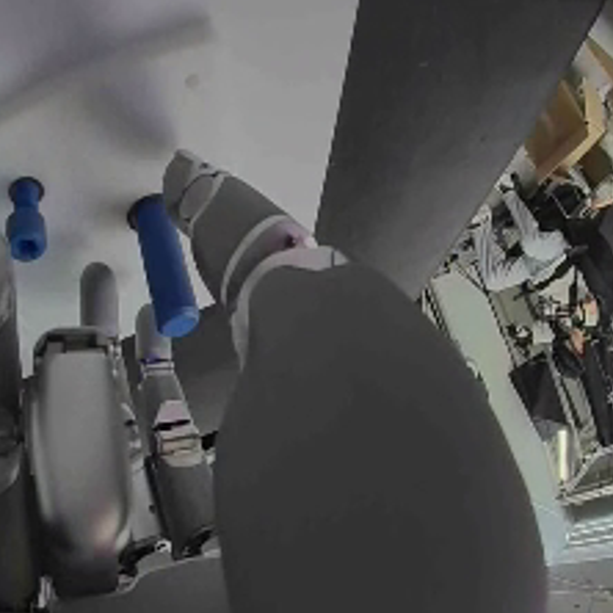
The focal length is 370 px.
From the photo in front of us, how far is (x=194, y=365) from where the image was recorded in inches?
13.24

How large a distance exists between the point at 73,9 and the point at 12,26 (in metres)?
0.02

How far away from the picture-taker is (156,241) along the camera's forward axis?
126mm

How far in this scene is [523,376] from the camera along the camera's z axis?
286.2cm

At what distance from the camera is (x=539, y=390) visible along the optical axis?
2746 mm

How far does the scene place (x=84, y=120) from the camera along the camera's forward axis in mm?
93

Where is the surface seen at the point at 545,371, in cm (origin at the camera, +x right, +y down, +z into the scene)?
(199.1, 39.1, 274.9)

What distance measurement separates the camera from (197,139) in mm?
123

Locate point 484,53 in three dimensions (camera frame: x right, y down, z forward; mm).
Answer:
(92, -100, 162)

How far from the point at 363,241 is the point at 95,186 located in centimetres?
19.8

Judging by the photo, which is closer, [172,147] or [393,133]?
[172,147]

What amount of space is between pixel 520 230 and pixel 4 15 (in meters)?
2.70

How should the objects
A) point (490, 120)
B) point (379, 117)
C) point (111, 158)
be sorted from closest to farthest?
point (111, 158) → point (379, 117) → point (490, 120)

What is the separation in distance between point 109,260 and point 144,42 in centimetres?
8.9

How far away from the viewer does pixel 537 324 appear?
2.78 m

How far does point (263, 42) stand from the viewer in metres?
0.11

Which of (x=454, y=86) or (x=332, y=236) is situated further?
(x=332, y=236)

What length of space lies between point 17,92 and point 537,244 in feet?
8.82

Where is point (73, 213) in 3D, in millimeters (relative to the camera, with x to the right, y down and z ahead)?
(-87, -30, 119)

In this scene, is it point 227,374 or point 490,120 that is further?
point 227,374

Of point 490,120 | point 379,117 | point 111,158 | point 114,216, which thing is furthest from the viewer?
point 490,120

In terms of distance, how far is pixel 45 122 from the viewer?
8.6cm

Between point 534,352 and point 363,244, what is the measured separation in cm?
321.1
